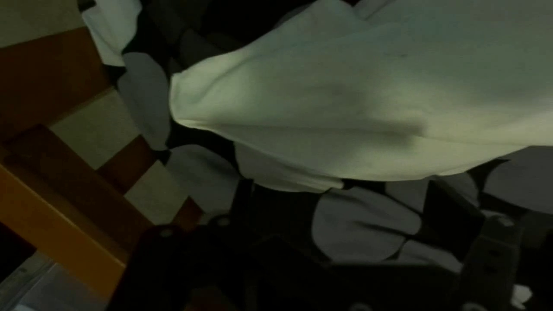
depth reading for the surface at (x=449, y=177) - 32.3 centimetres
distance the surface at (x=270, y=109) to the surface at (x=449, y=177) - 19.9 centimetres
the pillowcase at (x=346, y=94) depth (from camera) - 24.1 centimetres
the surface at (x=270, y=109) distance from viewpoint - 26.8 centimetres
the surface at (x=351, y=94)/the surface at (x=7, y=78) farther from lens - the surface at (x=7, y=78)
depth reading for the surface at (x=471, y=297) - 7.2 centimetres
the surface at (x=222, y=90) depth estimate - 27.3 centimetres
